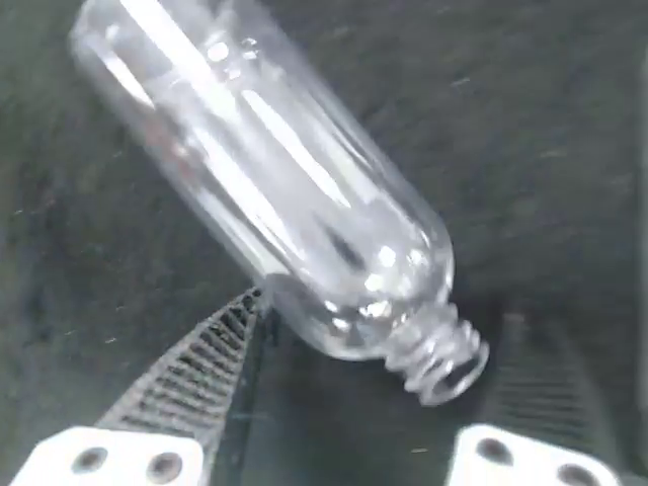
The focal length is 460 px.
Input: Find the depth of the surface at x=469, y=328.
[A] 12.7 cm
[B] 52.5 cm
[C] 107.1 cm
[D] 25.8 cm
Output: [A] 12.7 cm
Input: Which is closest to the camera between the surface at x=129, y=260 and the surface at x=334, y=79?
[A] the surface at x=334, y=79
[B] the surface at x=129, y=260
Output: [A] the surface at x=334, y=79
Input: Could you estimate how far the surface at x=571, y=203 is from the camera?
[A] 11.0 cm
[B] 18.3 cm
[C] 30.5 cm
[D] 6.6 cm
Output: [A] 11.0 cm
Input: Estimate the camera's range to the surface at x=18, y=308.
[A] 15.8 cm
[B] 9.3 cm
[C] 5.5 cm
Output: [A] 15.8 cm
